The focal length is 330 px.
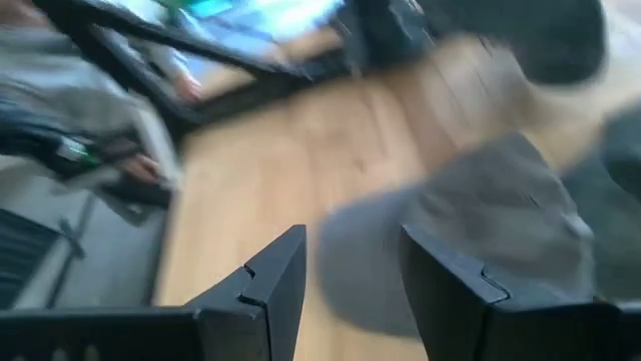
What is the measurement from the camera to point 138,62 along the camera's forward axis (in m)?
0.47

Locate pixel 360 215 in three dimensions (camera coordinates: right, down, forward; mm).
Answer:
(33, 33, 312)

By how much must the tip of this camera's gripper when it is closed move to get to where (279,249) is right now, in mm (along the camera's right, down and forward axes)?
(-22, -1, -26)

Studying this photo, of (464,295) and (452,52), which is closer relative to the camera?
(464,295)

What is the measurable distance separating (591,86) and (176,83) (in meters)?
0.60

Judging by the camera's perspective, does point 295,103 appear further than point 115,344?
Yes

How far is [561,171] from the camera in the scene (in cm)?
30.5

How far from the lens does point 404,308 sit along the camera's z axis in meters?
0.27

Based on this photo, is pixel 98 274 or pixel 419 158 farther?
pixel 98 274

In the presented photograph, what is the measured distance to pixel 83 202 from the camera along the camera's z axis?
85.34 inches

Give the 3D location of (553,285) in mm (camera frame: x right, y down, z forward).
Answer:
(157, 72, 220)

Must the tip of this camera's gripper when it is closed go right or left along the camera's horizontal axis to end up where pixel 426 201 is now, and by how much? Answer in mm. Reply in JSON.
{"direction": "right", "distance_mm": 75}

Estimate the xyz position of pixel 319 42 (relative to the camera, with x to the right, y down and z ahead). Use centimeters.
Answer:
(-1.1, -24.8, 58.1)

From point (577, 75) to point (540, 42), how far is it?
0.06m

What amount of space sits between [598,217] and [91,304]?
6.689 ft

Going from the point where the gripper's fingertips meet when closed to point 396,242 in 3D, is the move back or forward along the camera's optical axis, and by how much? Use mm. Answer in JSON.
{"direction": "forward", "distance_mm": 168}

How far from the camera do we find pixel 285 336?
0.242 feet

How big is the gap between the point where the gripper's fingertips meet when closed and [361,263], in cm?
18.7

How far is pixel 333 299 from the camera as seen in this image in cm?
30.1

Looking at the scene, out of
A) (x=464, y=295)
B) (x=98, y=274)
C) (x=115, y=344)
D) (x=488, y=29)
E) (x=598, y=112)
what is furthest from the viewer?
(x=98, y=274)

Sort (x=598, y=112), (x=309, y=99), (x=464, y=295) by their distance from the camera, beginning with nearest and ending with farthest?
(x=464, y=295) < (x=598, y=112) < (x=309, y=99)

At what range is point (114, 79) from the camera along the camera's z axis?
46.3 cm

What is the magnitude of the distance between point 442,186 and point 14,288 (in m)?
2.35

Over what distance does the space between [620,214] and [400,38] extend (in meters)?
0.34

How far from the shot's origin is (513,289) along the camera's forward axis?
6.4 cm

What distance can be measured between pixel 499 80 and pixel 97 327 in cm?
45.6

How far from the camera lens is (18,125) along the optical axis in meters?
0.54
